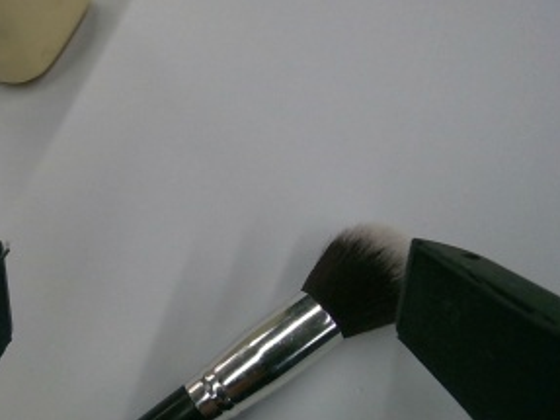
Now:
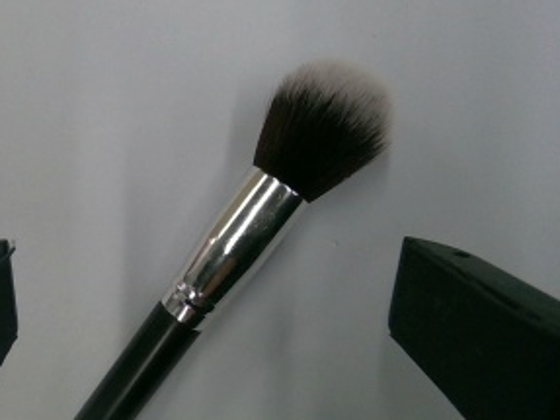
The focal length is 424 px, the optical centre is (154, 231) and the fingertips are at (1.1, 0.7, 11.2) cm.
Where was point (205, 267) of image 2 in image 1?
[235, 365]
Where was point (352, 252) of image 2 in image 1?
[375, 406]
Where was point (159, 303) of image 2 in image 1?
[181, 387]
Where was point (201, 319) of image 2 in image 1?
[219, 414]
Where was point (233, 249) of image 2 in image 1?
[266, 353]
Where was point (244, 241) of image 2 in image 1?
[278, 349]
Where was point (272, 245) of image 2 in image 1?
[302, 365]
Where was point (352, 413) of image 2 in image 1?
out of view
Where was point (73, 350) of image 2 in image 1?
[79, 417]
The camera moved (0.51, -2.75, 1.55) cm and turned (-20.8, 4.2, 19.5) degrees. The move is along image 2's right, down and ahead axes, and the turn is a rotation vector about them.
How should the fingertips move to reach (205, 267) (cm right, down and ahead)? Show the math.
Same point in image 1: (235, 365)
Lens distortion: small
With the camera's turn undone = (235, 365) rotated by (20.8, -4.2, -19.5) degrees = (214, 181)
Disparity in y = 181 - 267 = -86 px
Pixels from centre = 181 - 231 = -50 px
Depth = (focal length * move down - pixels from centre * move ahead) / disparity = (424 * (-2.75) - (-50) * 1.55) / (-86) = (-1166 - (-77.5)) / (-86) = -1088.5 / (-86) = 12.7 cm
Right of the camera = (x - centre x) * depth / focal length = (205 - 154) * 12.7 / 424 = 1.5 cm
Down from the camera = (y - centre y) * depth / focal length = (267 - 231) * 12.7 / 424 = 1.1 cm
Offset = (right, down, depth) - fingertips = (1.5, 1.1, 12.7) - (1.1, 0.7, 11.2) = (0.4, 0.4, 1.5) cm
Is that point where the fingertips would close? maybe
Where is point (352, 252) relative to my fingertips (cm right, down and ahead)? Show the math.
Same point in image 1: (375, 406)
Lens distortion: small
With the camera's turn undone = (375, 406) rotated by (20.8, -4.2, -19.5) degrees = (345, 173)
Disparity in y = 173 - 252 = -79 px
Pixels from centre = 173 - 231 = -58 px
Depth = (focal length * move down - pixels from centre * move ahead) / disparity = (424 * (-2.75) - (-58) * 1.55) / (-79) = (-1166 - (-89.9)) / (-79) = -1076.1 / (-79) = 13.6 cm
Right of the camera = (x - centre x) * depth / focal length = (352 - 154) * 13.6 / 424 = 6.4 cm
Down from the camera = (y - centre y) * depth / focal length = (252 - 231) * 13.6 / 424 = 0.7 cm
Offset = (right, down, depth) - fingertips = (6.4, 0.7, 13.6) - (1.1, 0.7, 11.2) = (5.3, 0.0, 2.4) cm
Is that point where the fingertips would close? no
